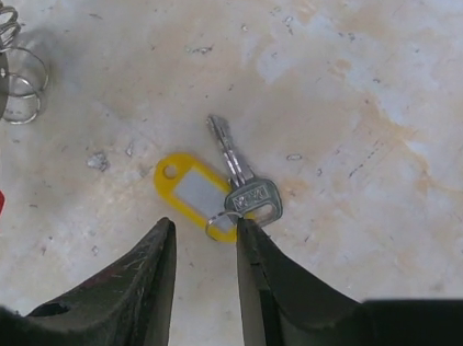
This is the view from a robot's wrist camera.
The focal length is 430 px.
Q: If you tore the picture into two strips with a vertical tear separating the silver key near [255, 195] from the yellow-tagged key near [183, 180], which strip would the yellow-tagged key near [183, 180] be on, the right or left strip?
A: Left.
Q: Starting above the silver key near [255, 195], does the gripper need to move left in the image to reach the yellow-tagged key near [183, 180]?
A: Yes.
